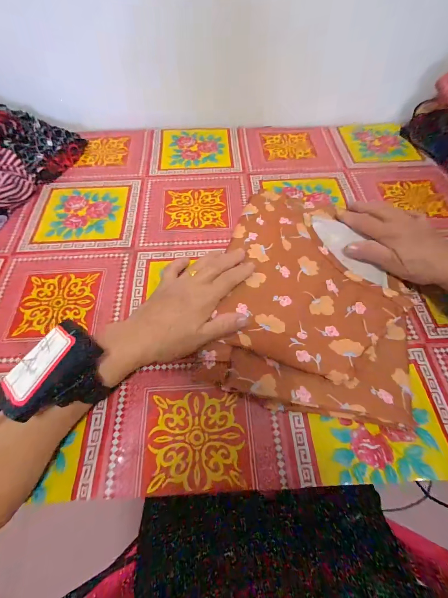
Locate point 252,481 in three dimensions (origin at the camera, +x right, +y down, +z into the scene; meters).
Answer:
(0.024, 0.153, 0.231)

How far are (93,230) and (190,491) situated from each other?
0.334m

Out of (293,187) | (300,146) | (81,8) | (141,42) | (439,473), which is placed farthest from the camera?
(141,42)

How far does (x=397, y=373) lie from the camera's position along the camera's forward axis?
0.869 feet

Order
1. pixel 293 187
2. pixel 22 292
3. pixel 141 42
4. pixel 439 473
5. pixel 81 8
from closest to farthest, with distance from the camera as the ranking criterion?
pixel 439 473, pixel 22 292, pixel 293 187, pixel 81 8, pixel 141 42

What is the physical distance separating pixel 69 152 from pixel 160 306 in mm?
362

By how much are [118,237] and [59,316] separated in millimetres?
127

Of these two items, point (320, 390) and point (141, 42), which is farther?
point (141, 42)

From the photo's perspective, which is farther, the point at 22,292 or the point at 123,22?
the point at 123,22

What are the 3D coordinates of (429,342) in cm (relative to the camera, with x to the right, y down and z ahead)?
(21.8, 4.6, 29.0)

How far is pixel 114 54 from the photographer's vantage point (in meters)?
0.679

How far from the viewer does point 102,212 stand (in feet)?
1.301

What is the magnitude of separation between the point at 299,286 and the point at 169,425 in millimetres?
198

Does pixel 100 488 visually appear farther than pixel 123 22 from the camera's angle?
No

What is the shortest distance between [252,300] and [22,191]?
373 mm

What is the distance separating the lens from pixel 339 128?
0.496m

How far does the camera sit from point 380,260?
1.038 feet

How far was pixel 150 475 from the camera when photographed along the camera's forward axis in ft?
0.769

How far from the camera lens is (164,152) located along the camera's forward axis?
464 millimetres

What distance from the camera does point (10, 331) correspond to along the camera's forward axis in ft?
0.998

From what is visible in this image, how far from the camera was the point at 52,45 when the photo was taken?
60.8 cm

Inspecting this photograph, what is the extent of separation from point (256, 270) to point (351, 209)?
0.180 m

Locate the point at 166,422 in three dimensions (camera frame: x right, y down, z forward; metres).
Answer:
(-0.054, 0.116, 0.258)
